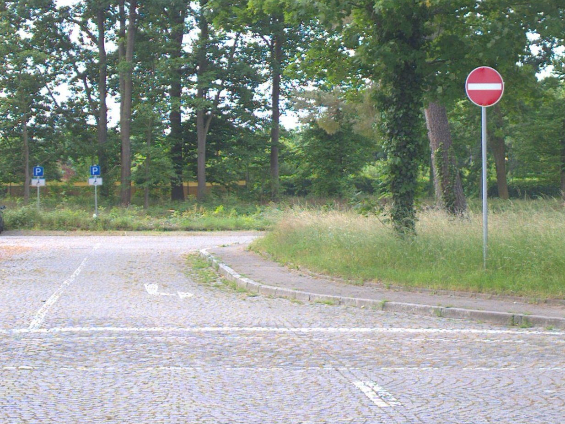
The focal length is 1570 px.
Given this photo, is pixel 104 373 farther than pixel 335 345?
No

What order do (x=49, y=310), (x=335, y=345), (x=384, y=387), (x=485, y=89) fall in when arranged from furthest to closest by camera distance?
(x=485, y=89)
(x=49, y=310)
(x=335, y=345)
(x=384, y=387)

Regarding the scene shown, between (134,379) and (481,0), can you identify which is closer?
(134,379)

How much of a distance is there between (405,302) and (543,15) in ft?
23.8

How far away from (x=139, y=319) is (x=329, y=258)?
419 inches

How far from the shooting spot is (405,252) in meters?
26.3

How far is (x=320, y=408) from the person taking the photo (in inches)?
438

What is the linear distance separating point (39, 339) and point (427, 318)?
6.00m

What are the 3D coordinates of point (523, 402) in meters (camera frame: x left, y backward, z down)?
(-1.79, -11.64, 1.40)

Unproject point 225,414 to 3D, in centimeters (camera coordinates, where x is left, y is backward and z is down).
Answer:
(39, -1079, 138)

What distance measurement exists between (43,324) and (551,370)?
7.00m

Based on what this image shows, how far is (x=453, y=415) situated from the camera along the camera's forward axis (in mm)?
10853

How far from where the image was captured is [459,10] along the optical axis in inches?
1103

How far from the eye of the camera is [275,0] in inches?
1003

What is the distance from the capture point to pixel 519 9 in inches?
1059

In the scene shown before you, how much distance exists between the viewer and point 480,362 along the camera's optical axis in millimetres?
14567

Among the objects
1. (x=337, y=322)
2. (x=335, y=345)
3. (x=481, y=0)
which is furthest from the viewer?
(x=481, y=0)

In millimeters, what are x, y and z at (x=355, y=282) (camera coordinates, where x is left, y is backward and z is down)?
(-1210, -26089, 1172)

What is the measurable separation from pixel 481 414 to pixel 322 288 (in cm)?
1380

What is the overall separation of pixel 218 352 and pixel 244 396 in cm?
338

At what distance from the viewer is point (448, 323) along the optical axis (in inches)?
755

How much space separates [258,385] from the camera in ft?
40.9

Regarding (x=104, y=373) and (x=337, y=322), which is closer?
(x=104, y=373)
